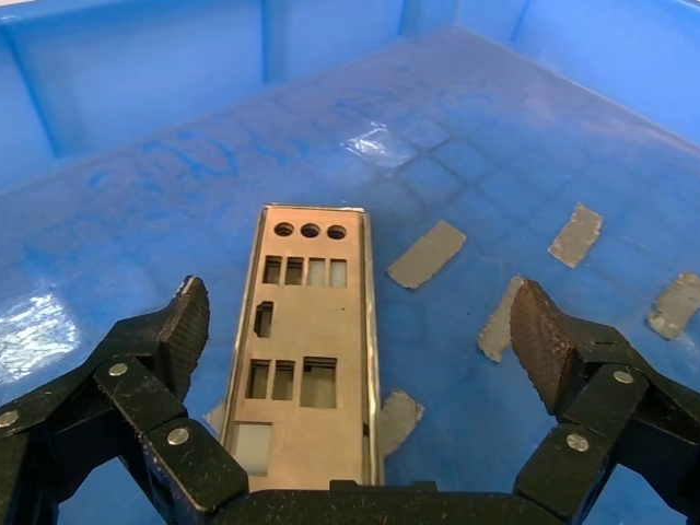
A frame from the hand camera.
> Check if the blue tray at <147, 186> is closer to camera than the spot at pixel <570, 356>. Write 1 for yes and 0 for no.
0
